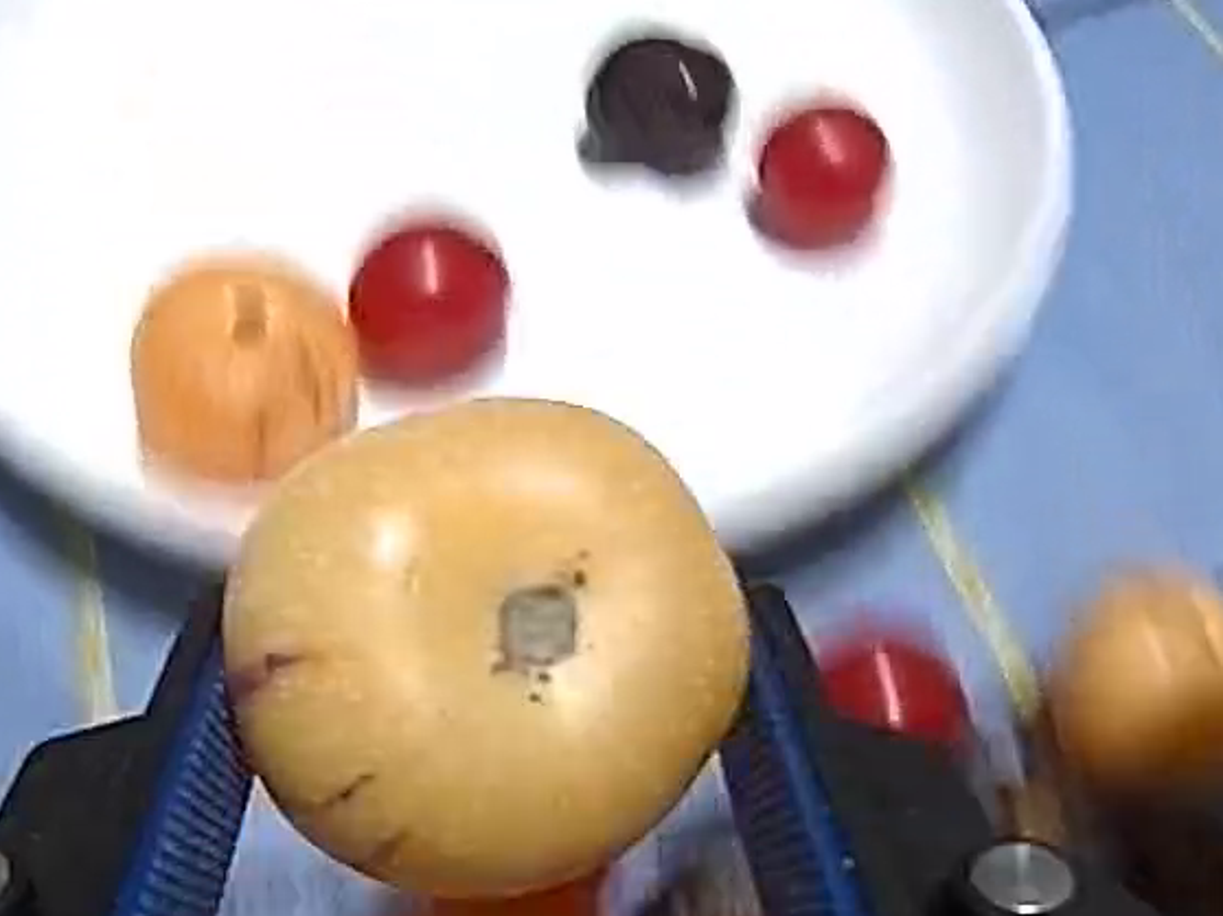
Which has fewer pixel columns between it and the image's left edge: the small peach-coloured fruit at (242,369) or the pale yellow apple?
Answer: The small peach-coloured fruit.
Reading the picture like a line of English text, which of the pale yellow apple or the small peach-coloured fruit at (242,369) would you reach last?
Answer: The pale yellow apple.
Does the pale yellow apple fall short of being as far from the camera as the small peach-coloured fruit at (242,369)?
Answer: Yes.
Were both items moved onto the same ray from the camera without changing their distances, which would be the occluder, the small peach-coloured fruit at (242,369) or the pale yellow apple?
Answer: The pale yellow apple.
